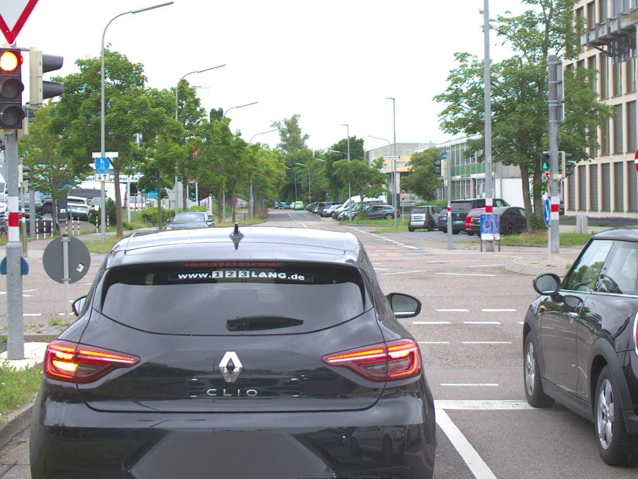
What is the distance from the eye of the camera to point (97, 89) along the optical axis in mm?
55934

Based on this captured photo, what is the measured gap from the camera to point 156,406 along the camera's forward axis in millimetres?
5366

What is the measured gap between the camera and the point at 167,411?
5.36 m

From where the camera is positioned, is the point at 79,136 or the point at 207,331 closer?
the point at 207,331

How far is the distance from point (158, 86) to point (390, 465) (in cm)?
5347

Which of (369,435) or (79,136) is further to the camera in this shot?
(79,136)

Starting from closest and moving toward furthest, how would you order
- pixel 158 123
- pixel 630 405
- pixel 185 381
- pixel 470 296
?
1. pixel 185 381
2. pixel 630 405
3. pixel 470 296
4. pixel 158 123

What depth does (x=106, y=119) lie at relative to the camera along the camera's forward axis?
54.4 metres

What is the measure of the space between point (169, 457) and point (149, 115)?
50.1 m

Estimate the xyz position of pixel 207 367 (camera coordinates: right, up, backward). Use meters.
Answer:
(-0.44, -0.50, -5.36)

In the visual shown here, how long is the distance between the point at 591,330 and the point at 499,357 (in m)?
6.79

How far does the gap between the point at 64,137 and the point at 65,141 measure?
0.36 meters

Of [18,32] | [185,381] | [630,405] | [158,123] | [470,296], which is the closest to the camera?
[185,381]

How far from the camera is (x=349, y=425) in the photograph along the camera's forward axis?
541cm

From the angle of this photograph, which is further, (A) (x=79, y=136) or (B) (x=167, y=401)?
(A) (x=79, y=136)

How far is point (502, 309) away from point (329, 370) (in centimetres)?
1578

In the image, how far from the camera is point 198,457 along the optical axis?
211 inches

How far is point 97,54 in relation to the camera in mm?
55830

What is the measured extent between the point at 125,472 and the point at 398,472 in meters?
1.06

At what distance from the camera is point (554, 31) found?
5756 centimetres

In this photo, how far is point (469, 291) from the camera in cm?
2414

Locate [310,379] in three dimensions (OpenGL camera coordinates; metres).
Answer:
(-0.03, -0.55, -5.38)

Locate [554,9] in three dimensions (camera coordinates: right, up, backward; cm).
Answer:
(990, 959, -5754)
